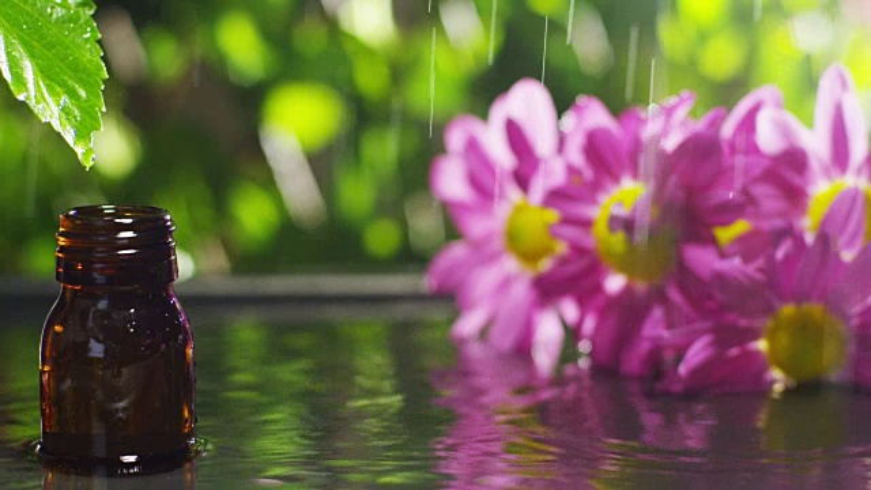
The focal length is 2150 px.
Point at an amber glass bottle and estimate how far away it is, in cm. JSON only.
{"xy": [116, 342], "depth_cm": 47.7}
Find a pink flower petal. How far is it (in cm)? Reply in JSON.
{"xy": [721, 365], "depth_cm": 55.5}
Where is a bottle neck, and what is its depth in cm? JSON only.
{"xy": [116, 247], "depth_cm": 47.5}
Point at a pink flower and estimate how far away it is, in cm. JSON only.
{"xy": [502, 226], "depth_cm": 61.4}
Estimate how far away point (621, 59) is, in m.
0.809
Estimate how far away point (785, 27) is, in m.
0.789
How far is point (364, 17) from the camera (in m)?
0.810
